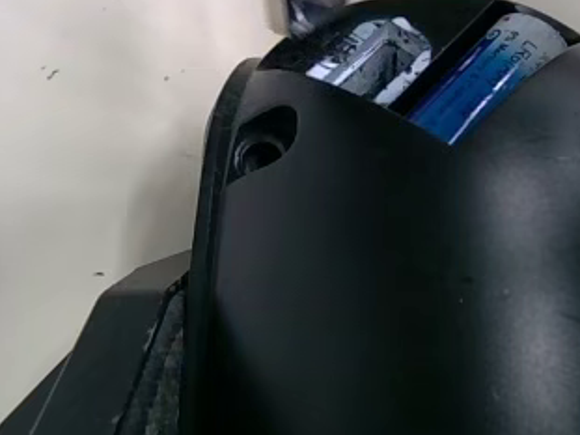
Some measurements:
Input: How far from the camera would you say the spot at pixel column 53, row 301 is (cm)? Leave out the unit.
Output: 10.8
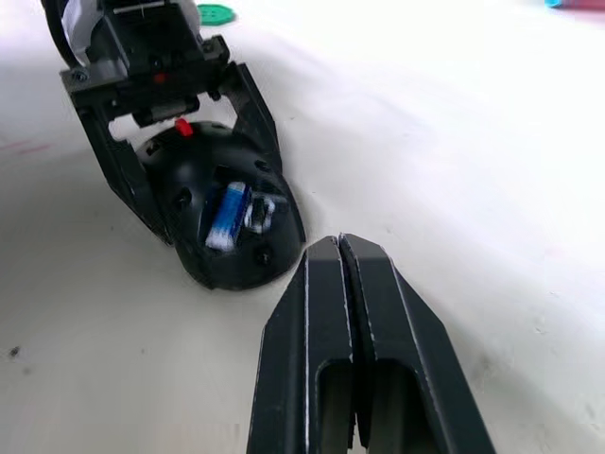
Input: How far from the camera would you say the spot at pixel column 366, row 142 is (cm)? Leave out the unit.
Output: 23.3
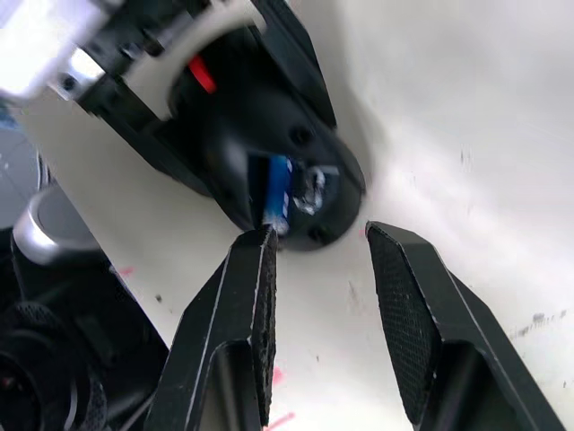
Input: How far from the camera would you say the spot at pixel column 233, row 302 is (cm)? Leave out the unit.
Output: 6.4
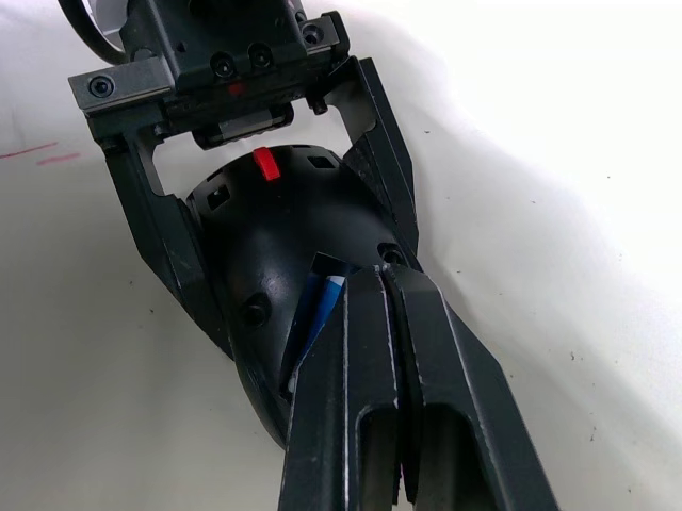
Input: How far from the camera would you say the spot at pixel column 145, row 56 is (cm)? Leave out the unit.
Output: 11.4
